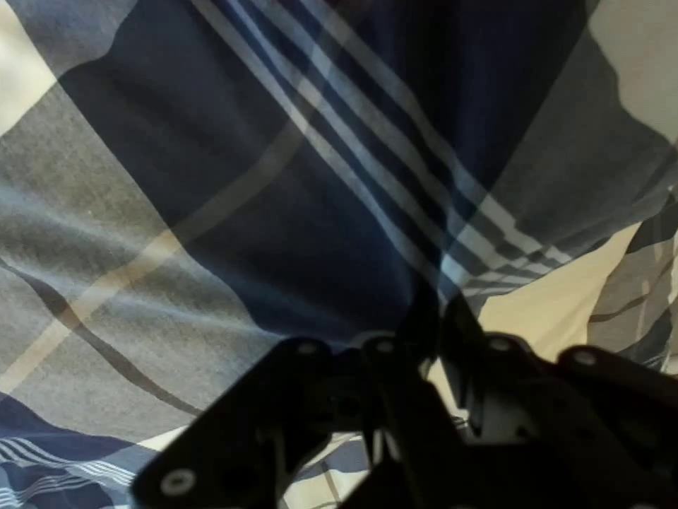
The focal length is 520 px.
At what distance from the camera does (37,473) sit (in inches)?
32.06

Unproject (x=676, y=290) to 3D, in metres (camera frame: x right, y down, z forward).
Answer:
(0.439, 0.047, 0.673)

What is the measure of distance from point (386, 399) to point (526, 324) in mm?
496

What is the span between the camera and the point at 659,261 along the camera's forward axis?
589 mm

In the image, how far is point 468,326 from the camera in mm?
141

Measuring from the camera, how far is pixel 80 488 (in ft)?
2.717

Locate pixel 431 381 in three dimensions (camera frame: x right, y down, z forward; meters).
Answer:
(0.019, 0.026, 0.105)

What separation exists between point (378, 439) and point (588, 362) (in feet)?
0.170

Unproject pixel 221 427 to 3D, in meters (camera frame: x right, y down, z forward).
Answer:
(-0.022, 0.033, 0.098)

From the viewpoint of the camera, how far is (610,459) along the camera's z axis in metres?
0.081

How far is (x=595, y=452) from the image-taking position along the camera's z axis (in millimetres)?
83

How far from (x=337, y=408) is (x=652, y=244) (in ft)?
1.849

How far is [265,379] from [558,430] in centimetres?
5.9

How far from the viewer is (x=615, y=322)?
0.590 meters

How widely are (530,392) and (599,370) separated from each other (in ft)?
0.082

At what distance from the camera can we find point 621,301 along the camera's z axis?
22.72 inches

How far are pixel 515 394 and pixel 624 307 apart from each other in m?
0.564

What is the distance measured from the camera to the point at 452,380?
0.105 metres
